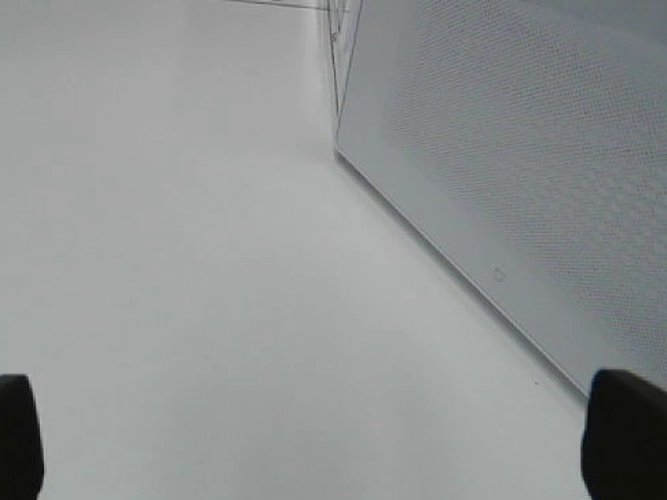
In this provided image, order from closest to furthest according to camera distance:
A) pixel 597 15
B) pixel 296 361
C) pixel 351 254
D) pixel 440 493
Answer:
pixel 597 15
pixel 440 493
pixel 296 361
pixel 351 254

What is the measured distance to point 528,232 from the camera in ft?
1.260

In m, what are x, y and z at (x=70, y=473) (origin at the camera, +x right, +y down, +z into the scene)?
(-0.127, 0.108, 0.329)

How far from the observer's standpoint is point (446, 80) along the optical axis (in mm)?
395

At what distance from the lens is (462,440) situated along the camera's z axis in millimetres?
368

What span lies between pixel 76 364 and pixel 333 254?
17.2cm

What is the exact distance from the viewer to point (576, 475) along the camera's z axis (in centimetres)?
36.4

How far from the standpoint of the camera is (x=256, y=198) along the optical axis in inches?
18.69

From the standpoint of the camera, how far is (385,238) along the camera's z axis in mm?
465

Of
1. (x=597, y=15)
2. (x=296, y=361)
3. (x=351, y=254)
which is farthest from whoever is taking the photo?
(x=351, y=254)

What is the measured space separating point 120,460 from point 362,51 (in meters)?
0.288

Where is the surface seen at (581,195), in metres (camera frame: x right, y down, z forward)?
(0.124, -0.027, 0.346)

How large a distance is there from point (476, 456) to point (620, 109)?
188 millimetres

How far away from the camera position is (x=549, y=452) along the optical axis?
37.0 centimetres

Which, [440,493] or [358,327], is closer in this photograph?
[440,493]

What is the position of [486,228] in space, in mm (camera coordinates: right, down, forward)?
(92, -13, 411)

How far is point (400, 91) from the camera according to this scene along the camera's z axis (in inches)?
16.97

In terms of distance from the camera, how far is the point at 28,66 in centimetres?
54.9

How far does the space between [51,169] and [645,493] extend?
17.79 inches

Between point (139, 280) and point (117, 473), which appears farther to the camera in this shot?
point (139, 280)

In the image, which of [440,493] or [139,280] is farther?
[139,280]

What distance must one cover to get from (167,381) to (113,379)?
2.8cm

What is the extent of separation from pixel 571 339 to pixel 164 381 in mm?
228
